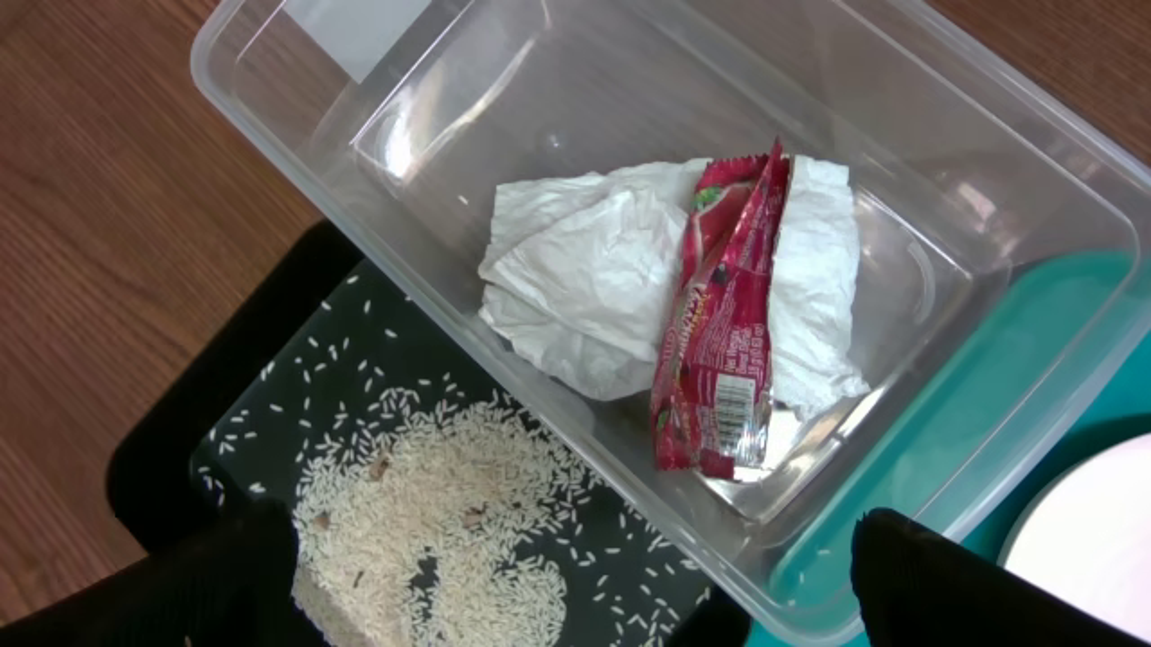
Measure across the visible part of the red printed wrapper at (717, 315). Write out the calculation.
Actual size: about 12.9 cm
Endpoints: (704, 474), (730, 161)
Apparent size = sqrt((730 - 704)^2 + (474 - 161)^2) = 314 px
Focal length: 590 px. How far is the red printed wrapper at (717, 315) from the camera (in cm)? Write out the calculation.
Depth = focal length * actual size / apparent size = 590 * 12.9 / 314 = 24.2 cm
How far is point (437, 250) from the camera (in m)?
0.297
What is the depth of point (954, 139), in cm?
22.2
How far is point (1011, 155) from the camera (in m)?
0.204
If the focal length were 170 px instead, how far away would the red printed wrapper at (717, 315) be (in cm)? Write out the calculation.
Depth = focal length * actual size / apparent size = 170 * 12.9 / 314 = 7.0 cm
